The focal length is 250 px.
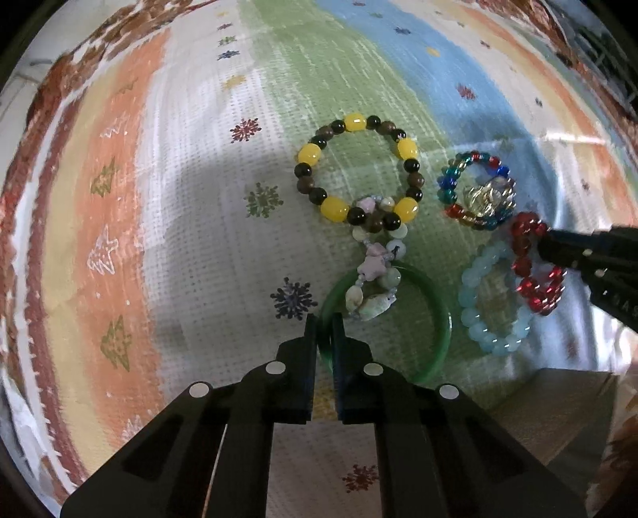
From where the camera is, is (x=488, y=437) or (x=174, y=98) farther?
(x=174, y=98)

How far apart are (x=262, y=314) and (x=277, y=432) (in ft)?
0.212

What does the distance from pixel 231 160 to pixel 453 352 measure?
0.168m

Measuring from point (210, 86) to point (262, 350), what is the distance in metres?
0.198

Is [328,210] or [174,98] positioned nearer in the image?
[328,210]

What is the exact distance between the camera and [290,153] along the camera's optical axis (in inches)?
5.18

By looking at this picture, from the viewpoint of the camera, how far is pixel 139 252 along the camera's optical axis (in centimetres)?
11.9

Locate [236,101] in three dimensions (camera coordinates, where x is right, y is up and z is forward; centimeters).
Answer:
(-6.2, 11.5, 14.0)

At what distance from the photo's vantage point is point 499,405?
0.105 metres

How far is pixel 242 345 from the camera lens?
112 millimetres

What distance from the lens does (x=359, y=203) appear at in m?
0.120

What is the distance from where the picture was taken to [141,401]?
3.94 inches

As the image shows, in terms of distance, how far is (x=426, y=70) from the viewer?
0.486 feet

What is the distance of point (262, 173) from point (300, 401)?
0.115 metres

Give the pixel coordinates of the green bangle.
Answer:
[437, 319]

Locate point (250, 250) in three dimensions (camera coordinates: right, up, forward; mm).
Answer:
(-37, 6, 121)

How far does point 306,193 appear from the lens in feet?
0.395

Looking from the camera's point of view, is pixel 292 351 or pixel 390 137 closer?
pixel 292 351
